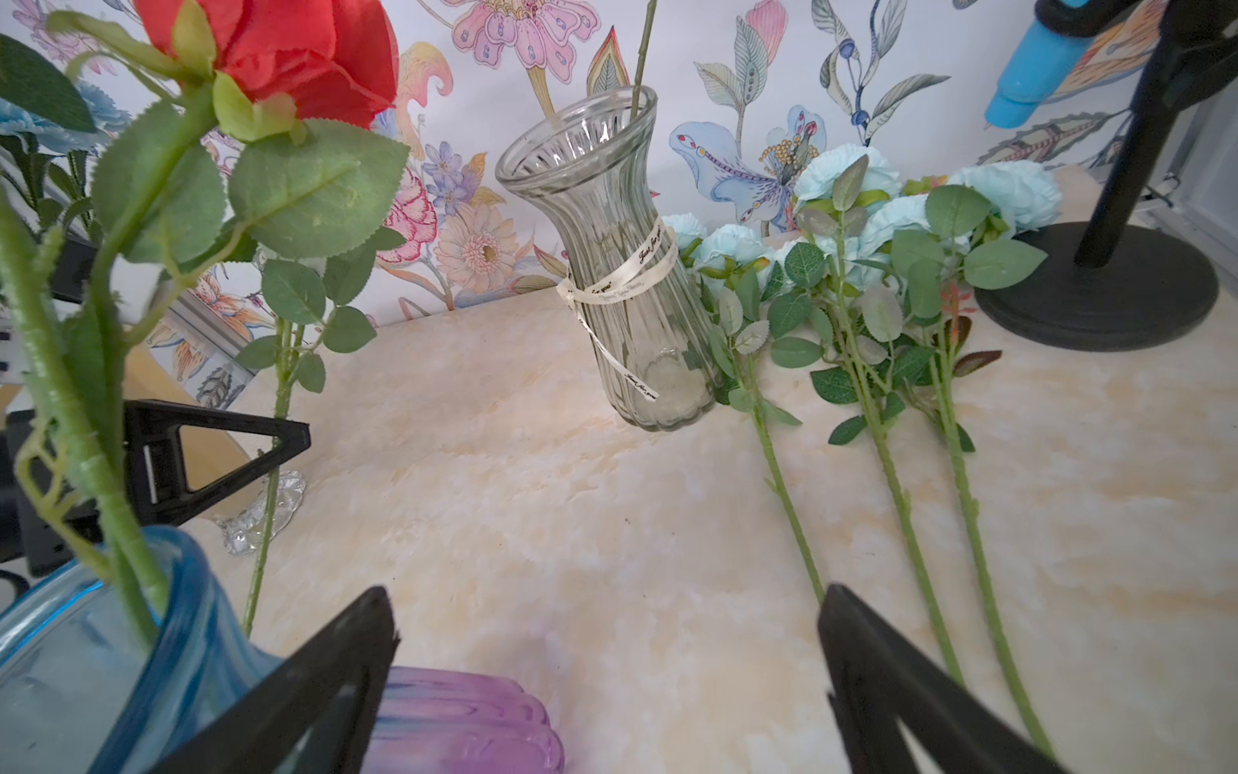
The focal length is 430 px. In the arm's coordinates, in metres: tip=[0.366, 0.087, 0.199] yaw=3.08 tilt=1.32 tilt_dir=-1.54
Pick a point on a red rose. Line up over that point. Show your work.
Red rose: pixel (315, 49)
Going straight down, the gripper lands at: (742, 768)
Gap right in the image ~ -0.061 m
Gap up in the image ~ 0.133 m
Image right, in the arm's axes = (cos(yaw), sin(yaw)) = (cos(3.08), sin(3.08)) = (-0.998, 0.062)
Image up, in the arm's axes = (-sin(yaw), cos(yaw)) = (-0.062, -0.998)
Move = gap right * image right + gap up * image up = -0.061 * (-0.998, 0.062) + 0.133 * (-0.062, -0.998) = (0.053, -0.137) m
New position = tip + move = (0.366, 0.087) + (0.053, -0.137) = (0.419, -0.050) m
Length of the move = sqrt(0.053**2 + (-0.137)**2) = 0.147 m
Already lined up (within 0.02 m)? 0.147 >= 0.02, so no
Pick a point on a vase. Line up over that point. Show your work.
Vase: pixel (574, 168)
Going straight down, the gripper lands at: (742, 768)
Gap right in the image ~ -0.005 m
Gap up in the image ~ 0.184 m
Image right, in the arm's axes = (cos(yaw), sin(yaw)) = (cos(3.08), sin(3.08)) = (-0.998, 0.062)
Image up, in the arm's axes = (-sin(yaw), cos(yaw)) = (-0.062, -0.998)
Move = gap right * image right + gap up * image up = -0.005 * (-0.998, 0.062) + 0.184 * (-0.062, -0.998) = (-0.006, -0.184) m
New position = tip + move = (0.366, 0.087) + (-0.006, -0.184) = (0.360, -0.097) m
Length of the move = sqrt((-0.006)**2 + (-0.184)**2) = 0.184 m
Already lined up (within 0.02 m)? 0.184 >= 0.02, so no
